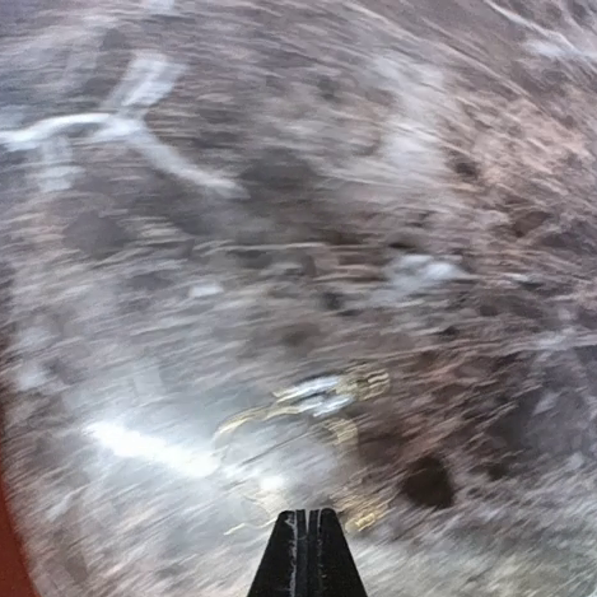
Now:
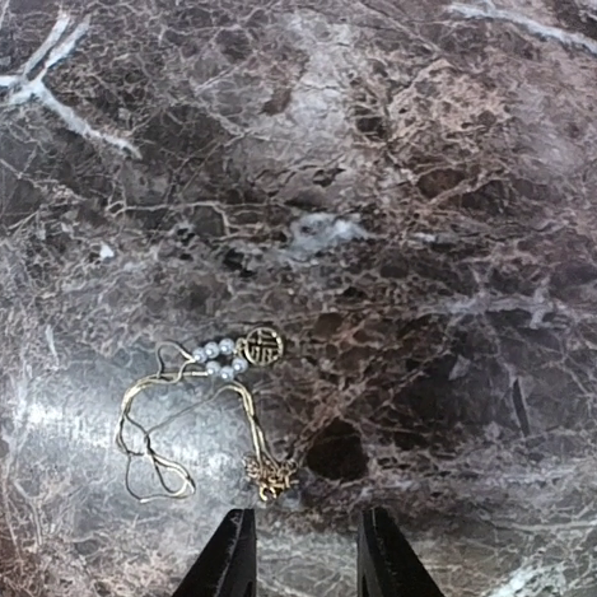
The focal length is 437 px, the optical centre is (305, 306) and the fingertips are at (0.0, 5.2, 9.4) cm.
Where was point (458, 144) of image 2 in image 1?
[544, 184]
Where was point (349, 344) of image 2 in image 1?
[448, 379]
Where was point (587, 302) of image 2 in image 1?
out of view
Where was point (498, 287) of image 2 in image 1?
[584, 323]
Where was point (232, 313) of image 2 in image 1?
[333, 351]
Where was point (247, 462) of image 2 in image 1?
[344, 492]
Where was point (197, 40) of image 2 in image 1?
[291, 82]
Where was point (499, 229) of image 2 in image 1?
[583, 267]
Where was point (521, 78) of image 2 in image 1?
out of view
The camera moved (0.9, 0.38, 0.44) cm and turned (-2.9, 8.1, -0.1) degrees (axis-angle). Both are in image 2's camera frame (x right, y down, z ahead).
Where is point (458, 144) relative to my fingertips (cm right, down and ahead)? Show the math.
In image 1: (544, 184)
Lens distortion: noticeable, but triangulation still works here
Corrected for the turn = (544, 184) rotated by (2.9, -8.1, 0.1) degrees = (472, 169)
Disparity in y = 169 - 144 = 25 px
Pixels from centre = 169 - 306 = -137 px
Depth = (focal length * move down - pixels from centre * move ahead) / disparity = (437 * 0.38 - (-137) * 0.44) / 25 = (166.06 - (-60.28)) / 25 = 226.34 / 25 = 9.1 cm
Right of the camera: about 3.5 cm
Down from the camera: about -3.7 cm
Offset = (right, down, depth) - fingertips = (3.5, -3.7, 9.1) - (0.0, 5.2, 9.4) = (3.5, -8.9, -0.3) cm
If I closed now, would that point be between the fingertips? no
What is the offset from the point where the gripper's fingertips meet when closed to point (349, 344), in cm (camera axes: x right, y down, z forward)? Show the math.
In image 1: (448, 379)
Lens distortion: too large to triangulate
Estimated depth: about 10.3 cm
Right of the camera = (x - centre x) * depth / focal length = (349 - 305) * 10.3 / 437 = 1.0 cm
Down from the camera = (y - centre y) * depth / focal length = (344 - 306) * 10.3 / 437 = 0.9 cm
Offset = (right, down, depth) - fingertips = (1.0, 0.9, 10.3) - (0.0, 5.2, 9.4) = (1.0, -4.3, 0.9) cm
If I closed now, would that point be between the fingertips? no
